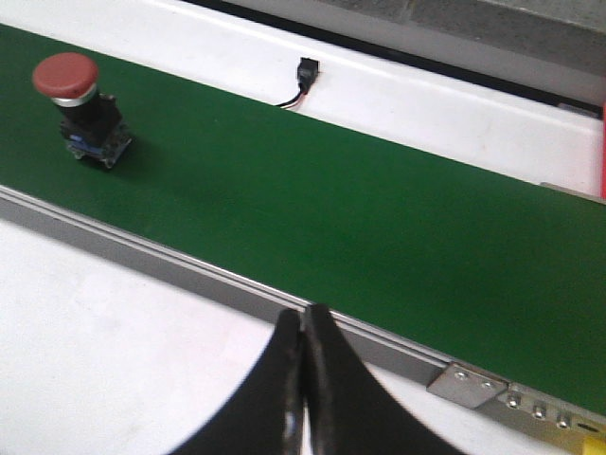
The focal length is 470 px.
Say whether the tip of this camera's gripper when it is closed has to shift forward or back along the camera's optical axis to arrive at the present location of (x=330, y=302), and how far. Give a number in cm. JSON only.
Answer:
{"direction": "forward", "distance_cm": 17.7}

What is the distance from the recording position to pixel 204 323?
0.356 metres

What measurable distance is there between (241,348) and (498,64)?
14.82 inches

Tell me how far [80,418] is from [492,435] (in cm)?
28.0

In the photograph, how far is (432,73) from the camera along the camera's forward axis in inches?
19.82

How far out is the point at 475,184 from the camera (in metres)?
0.343

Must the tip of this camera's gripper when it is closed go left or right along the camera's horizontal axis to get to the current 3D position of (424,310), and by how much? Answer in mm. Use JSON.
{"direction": "right", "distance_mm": 75}

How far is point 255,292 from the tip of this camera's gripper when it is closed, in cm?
19.6

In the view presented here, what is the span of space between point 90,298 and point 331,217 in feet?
0.654

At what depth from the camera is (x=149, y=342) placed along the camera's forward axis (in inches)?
13.68

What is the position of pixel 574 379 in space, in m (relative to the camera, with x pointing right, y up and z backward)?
(0.158, -0.094, -0.271)

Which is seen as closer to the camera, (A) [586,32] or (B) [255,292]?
(B) [255,292]

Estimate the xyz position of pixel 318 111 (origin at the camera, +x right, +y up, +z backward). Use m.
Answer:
(0.019, 0.106, -0.472)

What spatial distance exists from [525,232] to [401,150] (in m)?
0.105

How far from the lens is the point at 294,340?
9.3 cm

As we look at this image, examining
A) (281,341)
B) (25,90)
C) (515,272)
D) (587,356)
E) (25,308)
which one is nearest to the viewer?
(281,341)

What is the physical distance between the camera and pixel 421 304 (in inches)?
11.57

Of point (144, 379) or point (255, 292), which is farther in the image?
point (144, 379)

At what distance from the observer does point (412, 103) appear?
1.571 feet

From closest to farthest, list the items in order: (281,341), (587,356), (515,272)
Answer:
(281,341), (587,356), (515,272)

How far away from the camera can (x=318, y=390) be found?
7.8 centimetres

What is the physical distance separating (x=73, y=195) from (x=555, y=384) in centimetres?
33.1

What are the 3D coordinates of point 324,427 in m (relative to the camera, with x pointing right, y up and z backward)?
(0.003, -0.030, -0.068)

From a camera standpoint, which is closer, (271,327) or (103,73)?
(271,327)

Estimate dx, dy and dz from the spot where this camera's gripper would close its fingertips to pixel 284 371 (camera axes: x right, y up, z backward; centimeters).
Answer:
(-0.6, 0.5, 3.4)

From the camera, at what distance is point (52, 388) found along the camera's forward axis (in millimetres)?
330

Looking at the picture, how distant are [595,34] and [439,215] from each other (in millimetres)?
231
